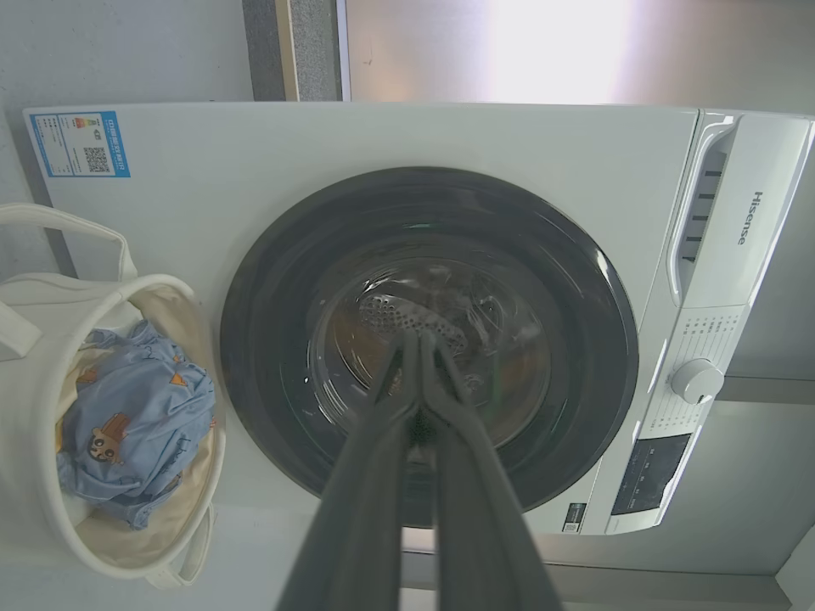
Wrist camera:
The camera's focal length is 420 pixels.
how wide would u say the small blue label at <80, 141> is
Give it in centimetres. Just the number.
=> 6.3
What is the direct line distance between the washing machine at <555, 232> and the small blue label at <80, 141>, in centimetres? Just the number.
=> 48.1
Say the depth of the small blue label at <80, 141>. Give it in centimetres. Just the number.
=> 41.0
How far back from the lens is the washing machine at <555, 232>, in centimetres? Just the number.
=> 38.1
